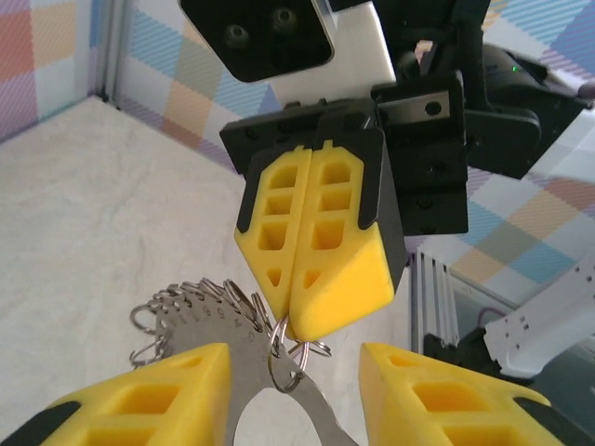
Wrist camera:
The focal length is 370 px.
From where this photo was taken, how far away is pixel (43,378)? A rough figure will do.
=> approx. 15 in
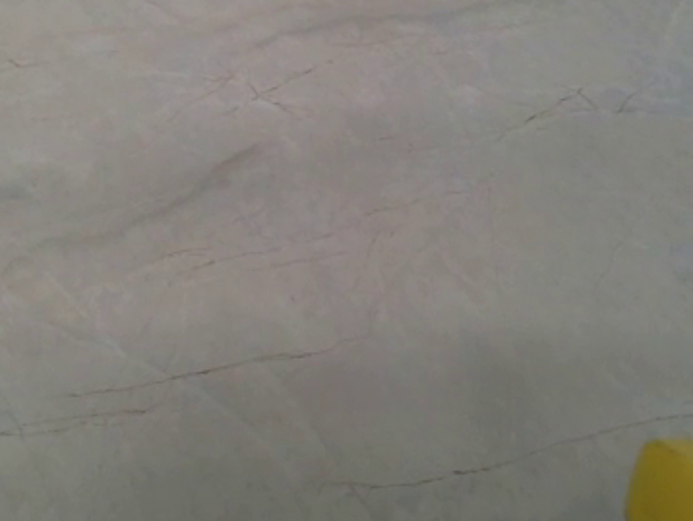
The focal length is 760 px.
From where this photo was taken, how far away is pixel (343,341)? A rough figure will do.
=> approx. 7 in
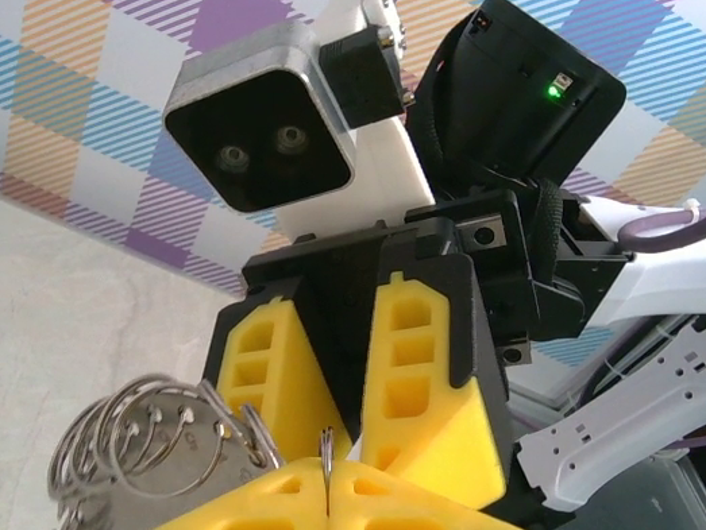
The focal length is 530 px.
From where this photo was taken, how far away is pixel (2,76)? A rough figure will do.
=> approx. 24 in
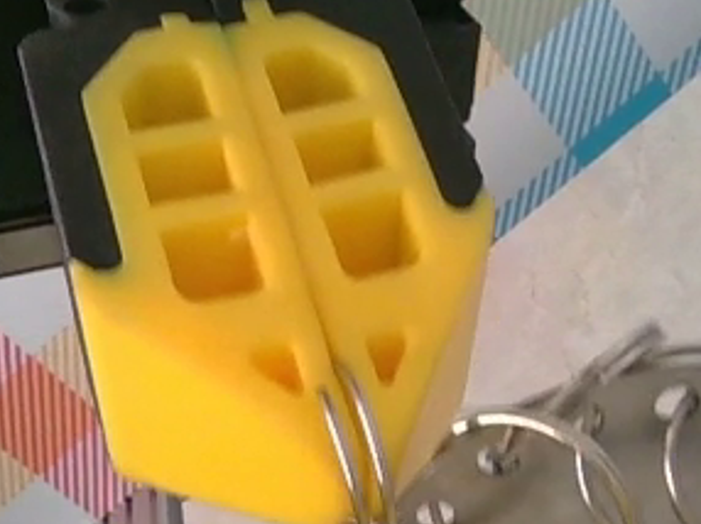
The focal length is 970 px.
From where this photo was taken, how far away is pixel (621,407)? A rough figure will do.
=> approx. 21 in
